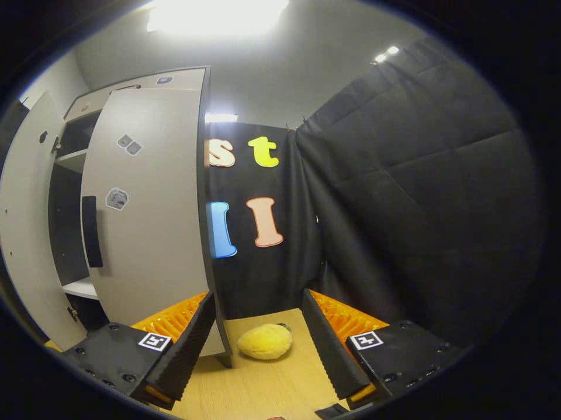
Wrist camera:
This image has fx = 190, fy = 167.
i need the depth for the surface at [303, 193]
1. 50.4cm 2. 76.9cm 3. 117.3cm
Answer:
3.
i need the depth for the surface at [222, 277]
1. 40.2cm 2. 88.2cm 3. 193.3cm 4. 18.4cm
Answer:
2.
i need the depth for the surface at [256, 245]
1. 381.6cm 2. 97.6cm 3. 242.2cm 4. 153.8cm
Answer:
2.
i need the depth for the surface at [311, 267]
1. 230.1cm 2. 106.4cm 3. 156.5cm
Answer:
2.
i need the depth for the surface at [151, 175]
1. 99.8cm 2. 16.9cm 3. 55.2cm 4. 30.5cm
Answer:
4.
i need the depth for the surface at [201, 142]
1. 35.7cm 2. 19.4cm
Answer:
1.
